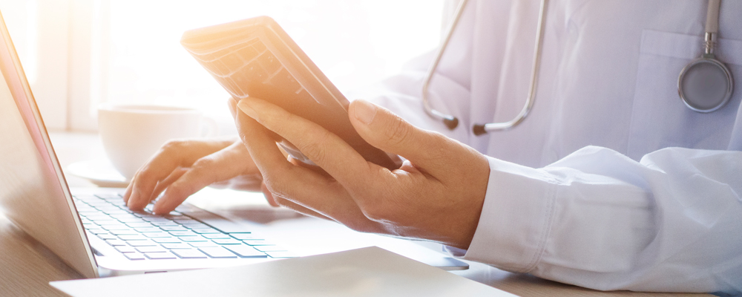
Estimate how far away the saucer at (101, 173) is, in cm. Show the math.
Endpoints: (66, 170), (123, 176)
Physical span ≈ 8.2 cm
Apparent span = sqrt((123 - 66)^2 + (176 - 170)^2) = 57 px
Focal length ≈ 550 px
Depth = focal length * physical span / apparent span = 550 * 8.2 / 57 = 79.1 cm
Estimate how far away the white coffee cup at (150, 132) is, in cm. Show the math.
Endpoints: (98, 131), (217, 131)
Physical span ≈ 17.4 cm
Apparent span = 217 - 98 = 119 px
Depth = focal length * physical span / apparent span = 550 * 17.4 / 119 = 80.4 cm
